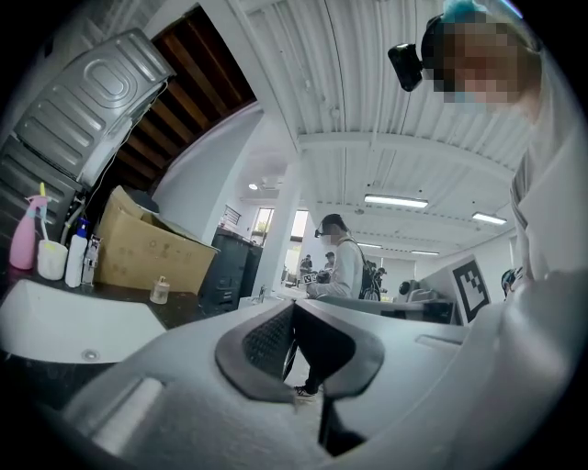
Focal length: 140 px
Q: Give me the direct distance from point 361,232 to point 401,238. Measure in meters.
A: 1.317 m
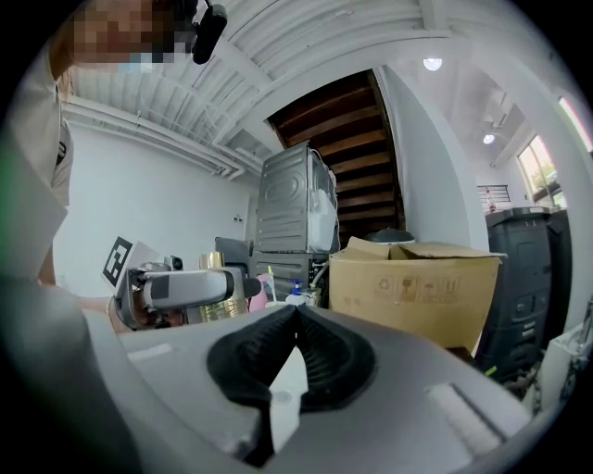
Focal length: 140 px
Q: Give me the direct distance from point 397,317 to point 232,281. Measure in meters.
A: 0.440 m
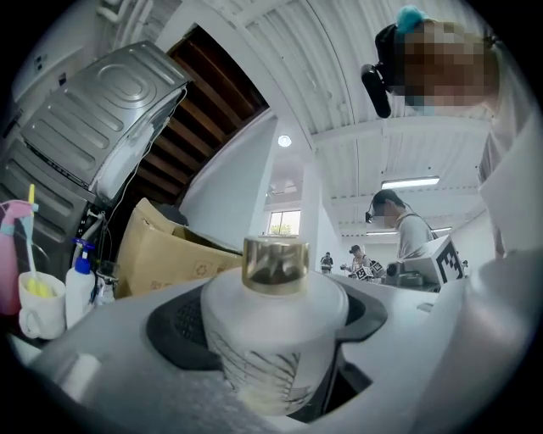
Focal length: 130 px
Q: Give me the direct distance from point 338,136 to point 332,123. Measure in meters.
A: 0.219 m
